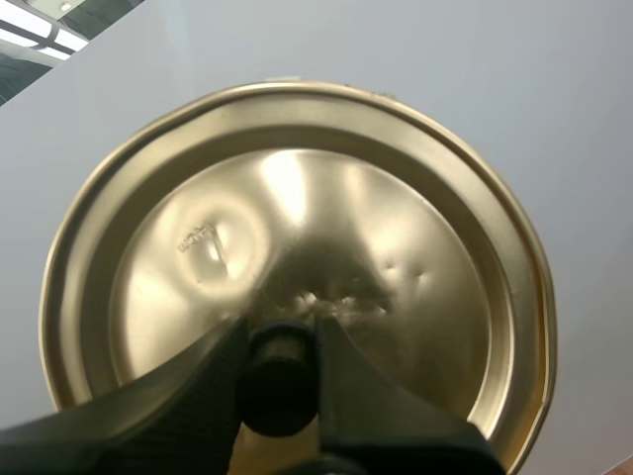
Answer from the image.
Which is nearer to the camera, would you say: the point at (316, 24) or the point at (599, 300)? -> the point at (316, 24)
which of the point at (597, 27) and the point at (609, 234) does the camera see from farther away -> the point at (609, 234)
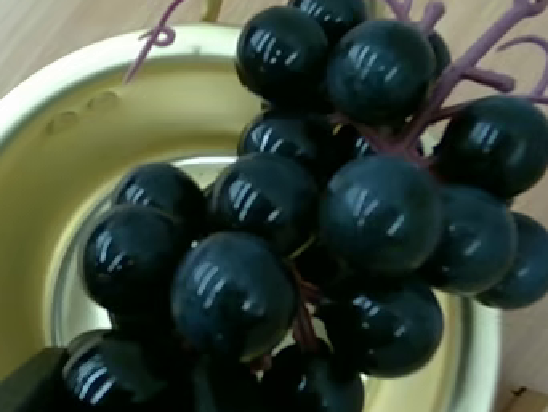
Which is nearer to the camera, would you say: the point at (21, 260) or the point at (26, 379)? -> the point at (26, 379)
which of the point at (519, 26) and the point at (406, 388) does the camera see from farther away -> the point at (519, 26)
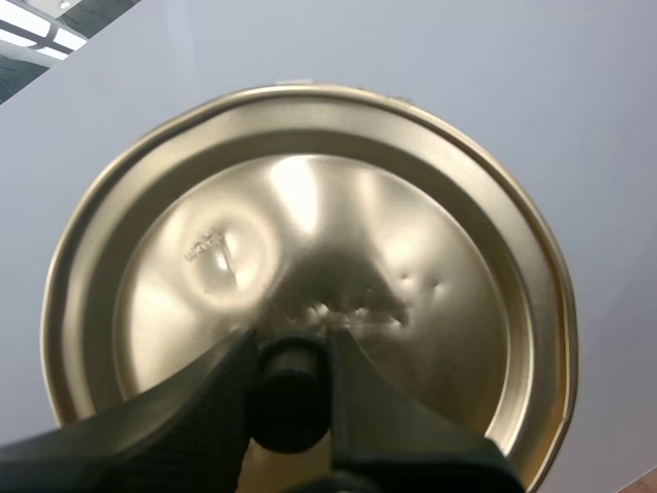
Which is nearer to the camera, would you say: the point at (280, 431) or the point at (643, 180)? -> the point at (280, 431)
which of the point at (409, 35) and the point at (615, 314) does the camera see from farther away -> the point at (615, 314)
